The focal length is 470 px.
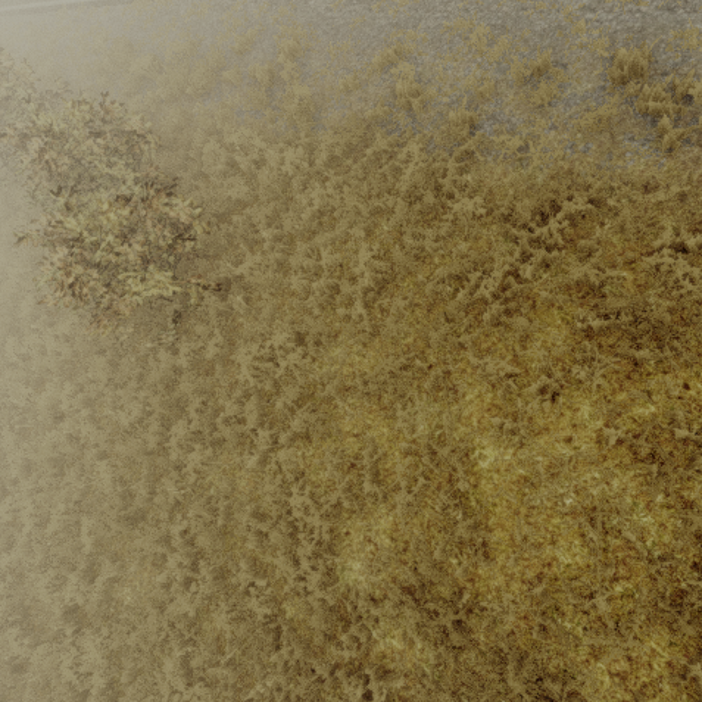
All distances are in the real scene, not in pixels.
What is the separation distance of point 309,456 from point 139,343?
446cm

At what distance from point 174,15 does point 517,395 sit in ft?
42.2

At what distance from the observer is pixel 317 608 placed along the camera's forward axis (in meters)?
5.99

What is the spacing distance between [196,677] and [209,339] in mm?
4776

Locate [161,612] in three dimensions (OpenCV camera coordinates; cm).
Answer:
(-289, 390, 735)

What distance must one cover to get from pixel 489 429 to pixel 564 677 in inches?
100

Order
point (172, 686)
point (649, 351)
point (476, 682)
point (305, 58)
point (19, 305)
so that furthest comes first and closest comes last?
point (19, 305)
point (305, 58)
point (172, 686)
point (649, 351)
point (476, 682)

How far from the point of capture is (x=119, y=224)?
6.53 m

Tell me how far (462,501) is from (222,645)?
3959mm

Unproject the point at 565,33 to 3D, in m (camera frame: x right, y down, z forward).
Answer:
(3.22, -4.81, 6.89)

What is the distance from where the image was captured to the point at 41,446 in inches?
345

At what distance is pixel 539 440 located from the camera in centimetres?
596

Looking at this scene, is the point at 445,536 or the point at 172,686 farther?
the point at 172,686

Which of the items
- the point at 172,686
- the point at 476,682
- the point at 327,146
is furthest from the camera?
the point at 327,146

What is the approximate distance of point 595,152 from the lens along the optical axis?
635cm

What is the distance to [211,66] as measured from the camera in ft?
33.5

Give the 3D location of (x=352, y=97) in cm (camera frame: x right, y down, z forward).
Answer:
(2, -468, 825)

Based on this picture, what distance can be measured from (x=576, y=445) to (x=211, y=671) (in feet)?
18.1

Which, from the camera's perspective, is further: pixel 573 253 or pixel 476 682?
pixel 573 253

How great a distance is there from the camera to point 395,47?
7.89 metres

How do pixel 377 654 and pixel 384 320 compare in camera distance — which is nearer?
pixel 377 654

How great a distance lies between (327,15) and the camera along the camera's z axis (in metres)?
9.08

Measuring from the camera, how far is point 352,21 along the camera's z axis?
8.74 metres
